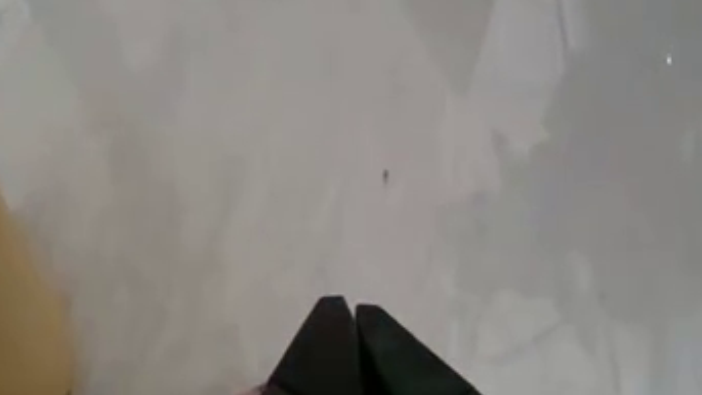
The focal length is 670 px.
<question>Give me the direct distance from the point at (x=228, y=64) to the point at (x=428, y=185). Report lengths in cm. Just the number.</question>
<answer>10.5</answer>
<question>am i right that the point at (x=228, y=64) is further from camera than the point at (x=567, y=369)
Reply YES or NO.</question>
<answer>YES</answer>
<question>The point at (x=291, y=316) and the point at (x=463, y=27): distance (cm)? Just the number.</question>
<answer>15.5</answer>
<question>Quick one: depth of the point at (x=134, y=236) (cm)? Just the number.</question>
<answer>22.6</answer>
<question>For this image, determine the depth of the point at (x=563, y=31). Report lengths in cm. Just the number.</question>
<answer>28.9</answer>
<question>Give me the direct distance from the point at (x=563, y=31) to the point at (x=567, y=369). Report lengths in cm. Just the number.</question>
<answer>15.4</answer>
